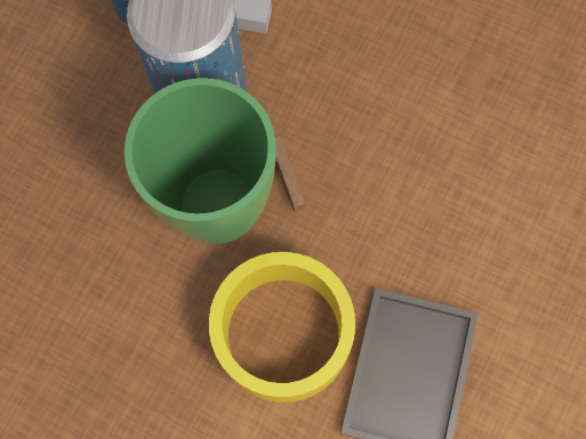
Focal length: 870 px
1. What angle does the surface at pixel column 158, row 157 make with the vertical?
7 degrees
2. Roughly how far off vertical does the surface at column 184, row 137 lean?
8 degrees
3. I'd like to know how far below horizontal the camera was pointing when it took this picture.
74 degrees
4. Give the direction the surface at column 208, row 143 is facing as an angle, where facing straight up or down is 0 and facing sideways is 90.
80 degrees
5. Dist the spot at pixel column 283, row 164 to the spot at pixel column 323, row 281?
0.100 m
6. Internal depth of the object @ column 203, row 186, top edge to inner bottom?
0.111 m
